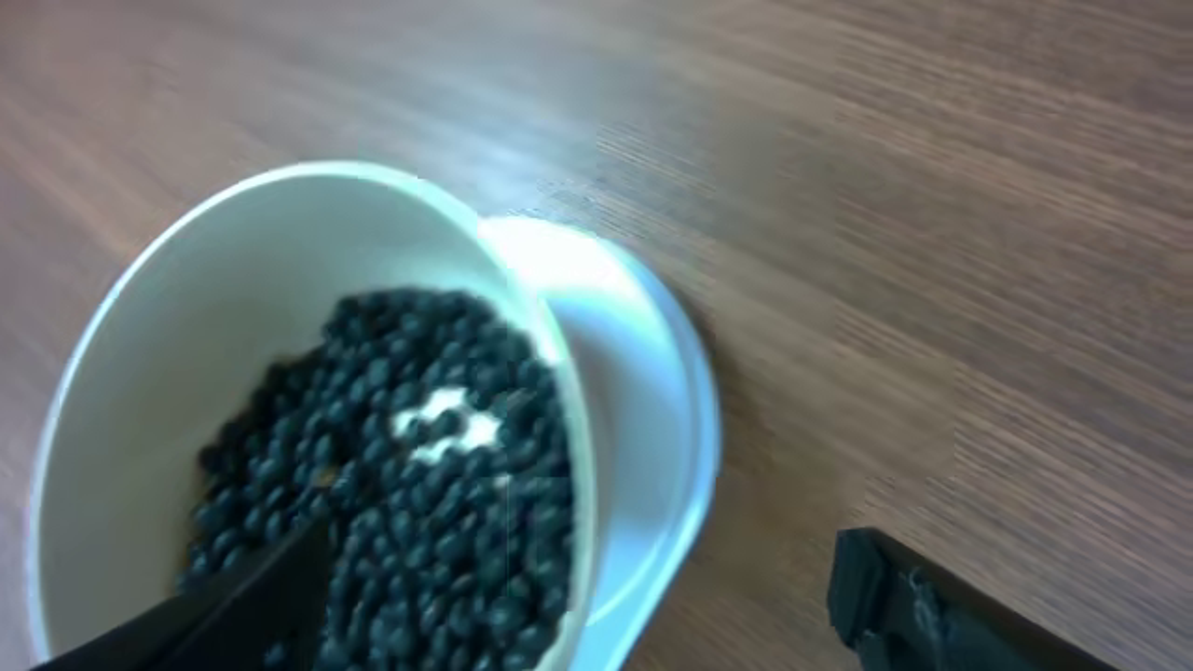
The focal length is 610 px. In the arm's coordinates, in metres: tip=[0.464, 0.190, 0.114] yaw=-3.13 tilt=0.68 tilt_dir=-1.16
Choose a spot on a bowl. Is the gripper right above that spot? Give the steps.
Bowl: pixel (321, 232)
Going straight down, the gripper lands at: (685, 505)
Error right in the image ≈ -0.098 m
Error up in the image ≈ 0.080 m
Image right, in the arm's axes = (cos(yaw), sin(yaw)) = (cos(-3.13), sin(-3.13)) = (-1.000, -0.012)
Image up, in the arm's axes = (-sin(yaw), cos(yaw)) = (0.012, -1.000)
Move = error right × image right + error up × image up = -0.098 × (-1.000, -0.012) + 0.080 × (0.012, -1.000) = (0.099, -0.079) m
Target = tip + move = (0.464, 0.190) + (0.099, -0.079) = (0.563, 0.111) m
Length of the move = √(0.099² + (-0.079)²) = 0.127 m
Lined up (within 0.02 m)? 0.127 ≥ 0.02, so no
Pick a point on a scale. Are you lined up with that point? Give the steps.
Scale: pixel (630, 336)
Going straight down, the gripper lands at: (685, 505)
Error right in the image ≈ -0.013 m
Error up in the image ≈ 0.051 m
Image right, in the arm's axes = (cos(yaw), sin(yaw)) = (cos(-3.13), sin(-3.13)) = (-1.000, -0.012)
Image up, in the arm's axes = (-sin(yaw), cos(yaw)) = (0.012, -1.000)
Move = error right × image right + error up × image up = -0.013 × (-1.000, -0.012) + 0.051 × (0.012, -1.000) = (0.014, -0.051) m
Target = tip + move = (0.464, 0.190) + (0.014, -0.051) = (0.478, 0.139) m
Length of the move = √(0.014² + (-0.051)²) = 0.053 m
Lined up (within 0.02 m)? 0.053 ≥ 0.02, so no
